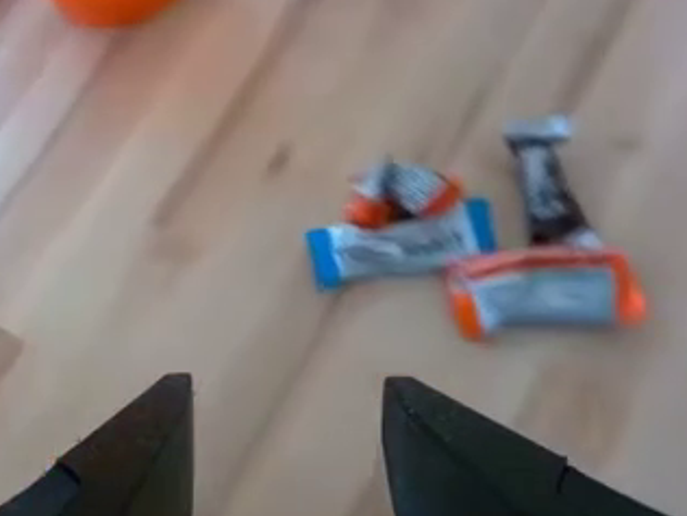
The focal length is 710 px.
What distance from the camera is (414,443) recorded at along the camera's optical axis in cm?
9.3

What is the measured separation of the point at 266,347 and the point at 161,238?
0.09 metres

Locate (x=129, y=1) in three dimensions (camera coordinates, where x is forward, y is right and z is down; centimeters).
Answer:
(43.1, -13.5, -16.1)

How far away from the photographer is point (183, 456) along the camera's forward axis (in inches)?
3.44

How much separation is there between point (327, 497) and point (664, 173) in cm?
23.1

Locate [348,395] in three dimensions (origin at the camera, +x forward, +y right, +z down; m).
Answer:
(0.350, 0.001, 0.067)

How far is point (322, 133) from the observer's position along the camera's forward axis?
407 millimetres

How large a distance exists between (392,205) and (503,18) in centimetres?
13.9

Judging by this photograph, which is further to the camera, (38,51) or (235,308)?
(38,51)

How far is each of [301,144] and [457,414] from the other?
1.071 feet

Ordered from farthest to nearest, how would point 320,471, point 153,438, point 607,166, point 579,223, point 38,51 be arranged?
point 38,51 → point 607,166 → point 579,223 → point 320,471 → point 153,438

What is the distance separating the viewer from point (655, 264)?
36.4 cm

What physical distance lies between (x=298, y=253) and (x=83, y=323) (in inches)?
4.96

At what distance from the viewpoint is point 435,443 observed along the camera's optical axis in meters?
0.09

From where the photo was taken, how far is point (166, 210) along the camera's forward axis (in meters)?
0.40

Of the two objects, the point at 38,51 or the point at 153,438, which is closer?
the point at 153,438

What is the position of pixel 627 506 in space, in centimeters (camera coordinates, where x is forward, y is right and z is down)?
(7.2, 2.7, 2.4)

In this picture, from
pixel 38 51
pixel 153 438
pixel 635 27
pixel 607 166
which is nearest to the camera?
pixel 153 438

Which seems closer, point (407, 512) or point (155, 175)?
point (407, 512)

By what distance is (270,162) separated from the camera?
403 mm

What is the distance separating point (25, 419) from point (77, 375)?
0.04 m

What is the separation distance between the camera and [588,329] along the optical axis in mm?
354

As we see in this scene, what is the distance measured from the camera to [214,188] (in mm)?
400
